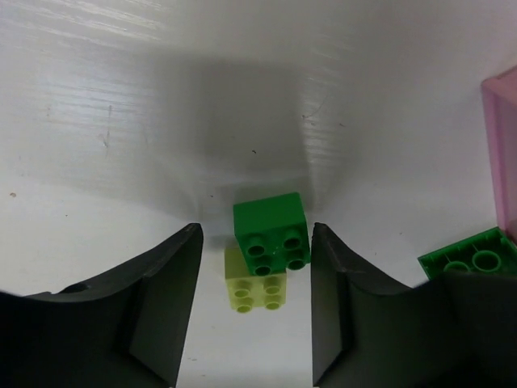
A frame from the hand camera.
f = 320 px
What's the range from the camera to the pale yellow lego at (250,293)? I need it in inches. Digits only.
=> 6.5
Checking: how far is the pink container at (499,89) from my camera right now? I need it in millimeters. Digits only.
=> 114
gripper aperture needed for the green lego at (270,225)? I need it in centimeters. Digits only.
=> 2.9
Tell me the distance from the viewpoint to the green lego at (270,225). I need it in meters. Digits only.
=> 0.134
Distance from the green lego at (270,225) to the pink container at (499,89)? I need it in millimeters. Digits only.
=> 99
